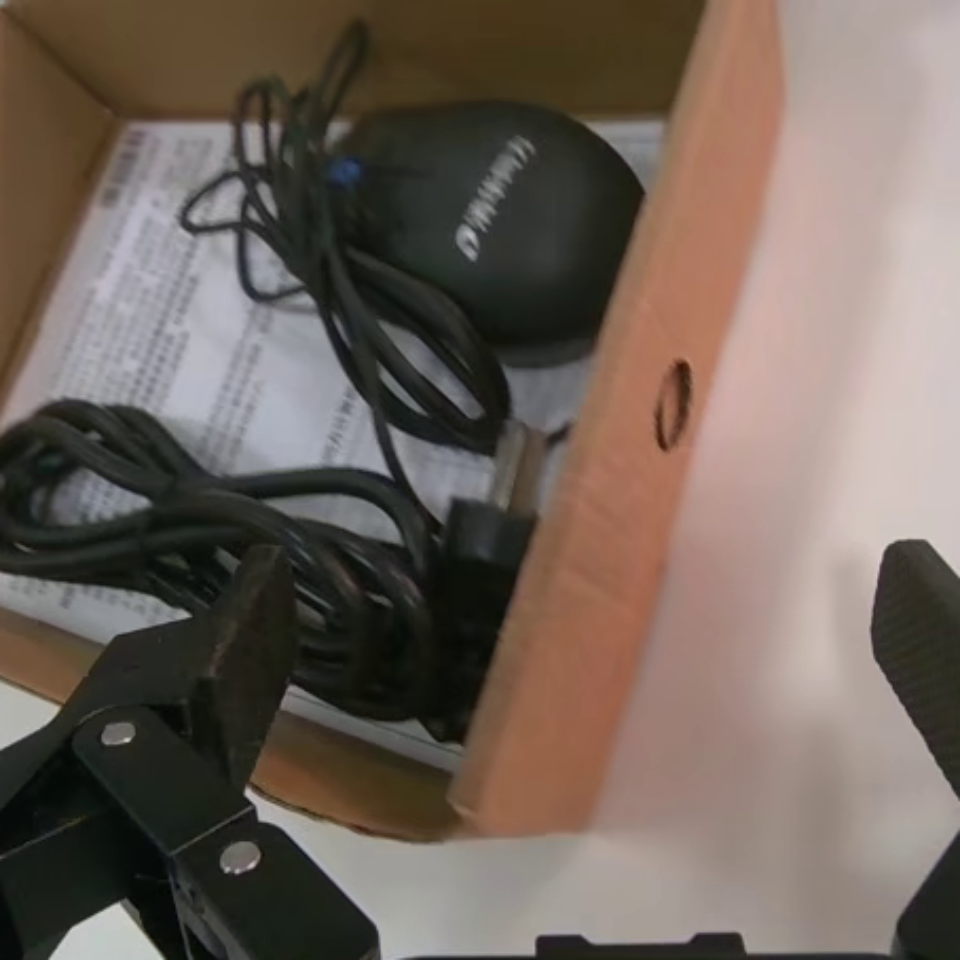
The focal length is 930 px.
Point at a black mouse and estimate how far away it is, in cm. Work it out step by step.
Pixel: (493, 195)
Edges: (434, 284), (565, 114)
Size in the image = sqrt((565 - 434)**2 + (284 - 114)**2) = 215 px
Physical size ~ 4.9 cm
Distance = focal length * physical size / size in the image = 930 * 4.9 / 215 = 21.2 cm
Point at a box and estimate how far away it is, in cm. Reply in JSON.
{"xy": [70, 64], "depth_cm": 28.8}
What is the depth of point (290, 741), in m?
0.211
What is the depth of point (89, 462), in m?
0.245
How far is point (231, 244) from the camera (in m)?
0.277
